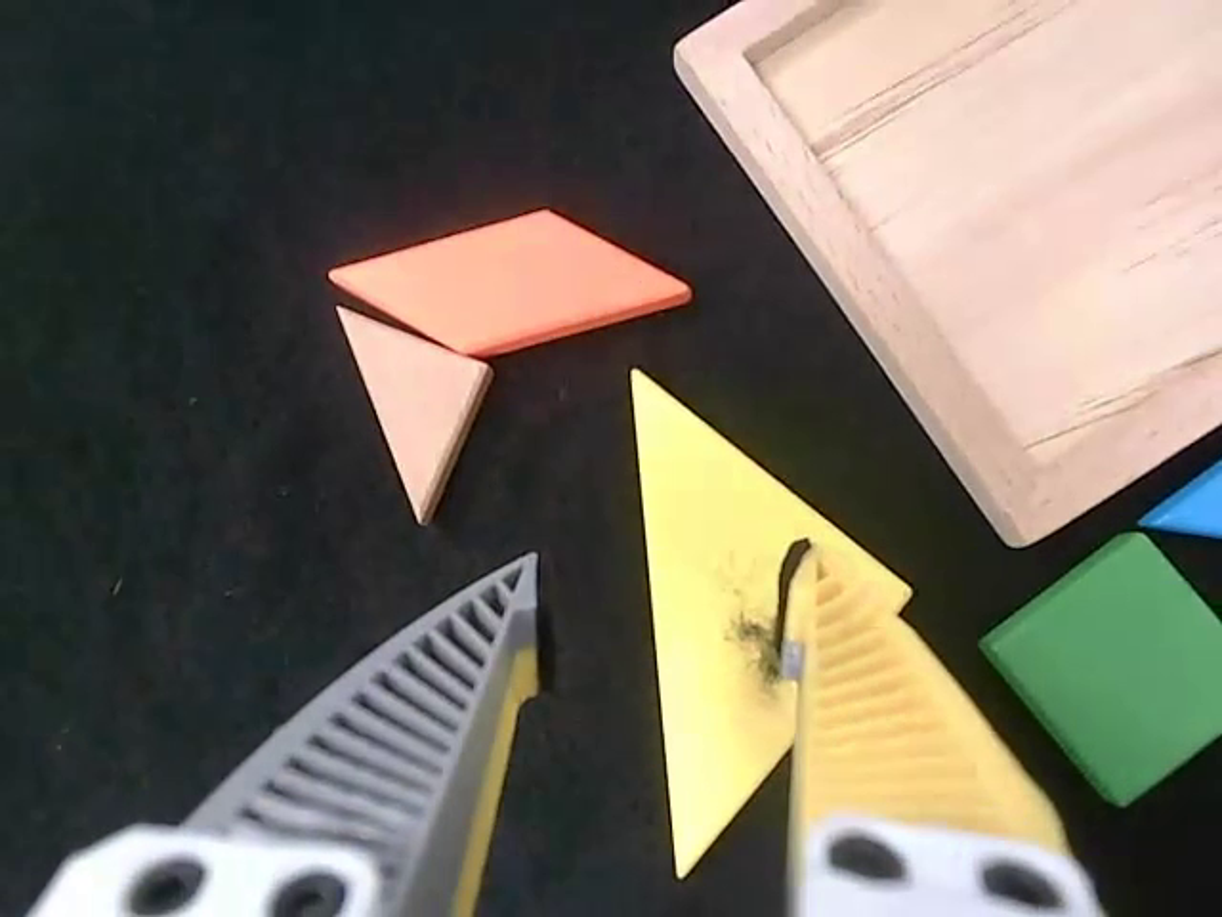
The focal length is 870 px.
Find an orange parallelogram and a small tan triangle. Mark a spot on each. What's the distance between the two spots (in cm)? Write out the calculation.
Orange parallelogram: pixel (506, 281), depth ≈ 18.0 cm
Small tan triangle: pixel (424, 392), depth ≈ 17.6 cm
Gap across the image ≈ 2.8 cm
Depth gap = 18.0 − 17.6 = 0.4 cm
Straight-line distance = √(gap across the image² + depth gap²) = √(2.8² + 0.4²) = 2.8 cm
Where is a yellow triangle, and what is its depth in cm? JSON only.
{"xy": [736, 575], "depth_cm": 17.0}
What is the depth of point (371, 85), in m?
0.194
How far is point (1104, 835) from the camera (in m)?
0.164
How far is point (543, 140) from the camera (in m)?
0.188
